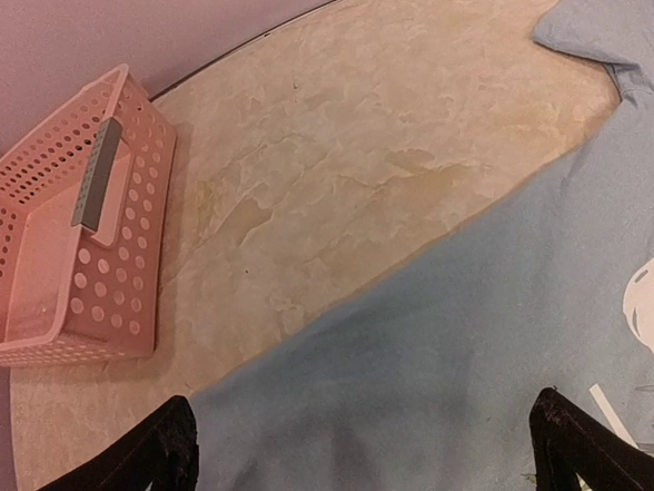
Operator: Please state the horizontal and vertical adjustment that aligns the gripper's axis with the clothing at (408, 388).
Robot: right by 23mm, down by 57mm
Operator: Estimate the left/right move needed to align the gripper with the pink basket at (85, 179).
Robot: left by 161mm
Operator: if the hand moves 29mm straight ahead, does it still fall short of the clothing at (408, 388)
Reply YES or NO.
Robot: YES
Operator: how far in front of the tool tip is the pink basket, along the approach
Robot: 123mm
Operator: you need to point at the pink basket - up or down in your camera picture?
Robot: up
